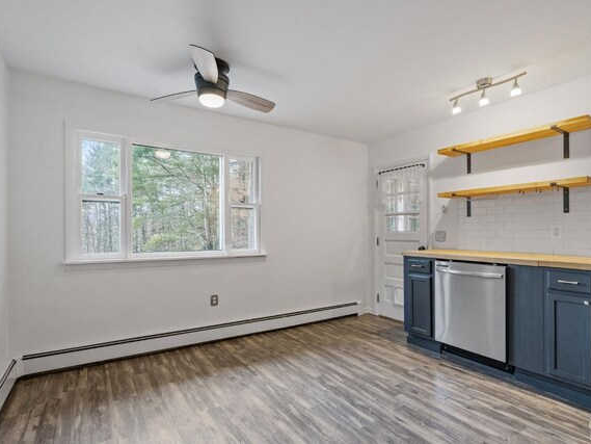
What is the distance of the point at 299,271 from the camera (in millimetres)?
4234

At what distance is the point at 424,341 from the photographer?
130 inches

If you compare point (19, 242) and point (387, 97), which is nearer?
point (19, 242)

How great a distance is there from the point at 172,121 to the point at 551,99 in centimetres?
369

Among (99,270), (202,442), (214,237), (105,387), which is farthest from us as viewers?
(214,237)

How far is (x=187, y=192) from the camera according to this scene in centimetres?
355

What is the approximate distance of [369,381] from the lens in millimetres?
2587

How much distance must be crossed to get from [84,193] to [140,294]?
109 cm

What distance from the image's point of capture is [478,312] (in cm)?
283

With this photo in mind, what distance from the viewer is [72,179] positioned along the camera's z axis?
9.40 ft

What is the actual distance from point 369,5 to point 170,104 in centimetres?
230

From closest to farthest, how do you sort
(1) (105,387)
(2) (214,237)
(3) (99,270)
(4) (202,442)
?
1. (4) (202,442)
2. (1) (105,387)
3. (3) (99,270)
4. (2) (214,237)

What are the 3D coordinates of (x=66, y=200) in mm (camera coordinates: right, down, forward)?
(-2033, -194, 2836)

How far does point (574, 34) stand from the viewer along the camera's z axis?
216 cm

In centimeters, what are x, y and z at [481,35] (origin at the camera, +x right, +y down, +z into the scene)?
(126, -126, 217)

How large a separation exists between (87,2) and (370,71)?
2007mm

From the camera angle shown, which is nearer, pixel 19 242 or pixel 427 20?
pixel 427 20

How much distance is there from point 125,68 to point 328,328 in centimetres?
351

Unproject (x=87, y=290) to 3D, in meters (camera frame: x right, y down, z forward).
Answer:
(-1.90, 0.63, 2.91)

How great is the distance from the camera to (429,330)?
3225 mm

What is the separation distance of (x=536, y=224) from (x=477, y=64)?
5.27 ft

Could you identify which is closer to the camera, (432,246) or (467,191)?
(467,191)

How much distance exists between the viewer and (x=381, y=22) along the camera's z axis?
2.05 m
